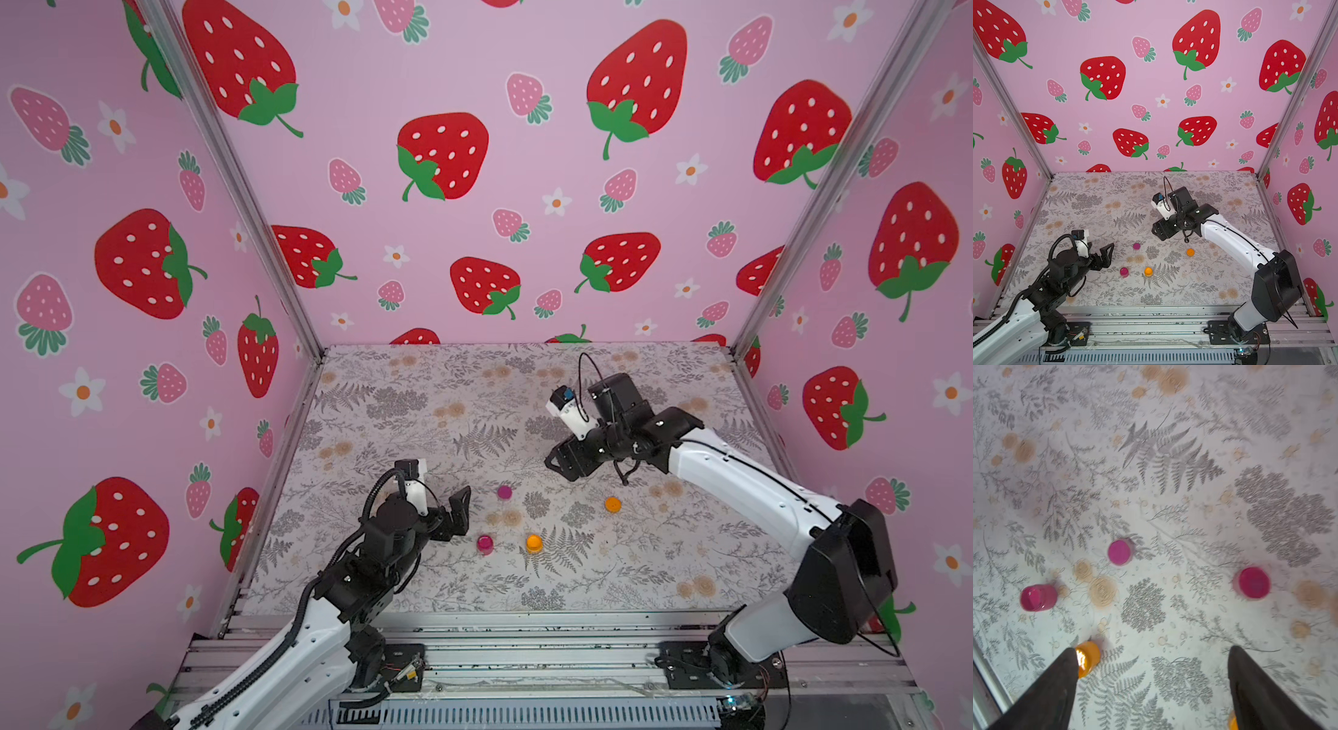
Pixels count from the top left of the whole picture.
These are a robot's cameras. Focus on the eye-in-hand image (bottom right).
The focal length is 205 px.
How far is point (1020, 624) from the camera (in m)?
0.288
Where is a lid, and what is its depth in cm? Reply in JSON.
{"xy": [1253, 582], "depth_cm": 22.1}
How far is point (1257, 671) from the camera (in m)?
0.076
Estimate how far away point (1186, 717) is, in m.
0.231
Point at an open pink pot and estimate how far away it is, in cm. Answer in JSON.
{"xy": [1037, 597], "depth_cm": 25.7}
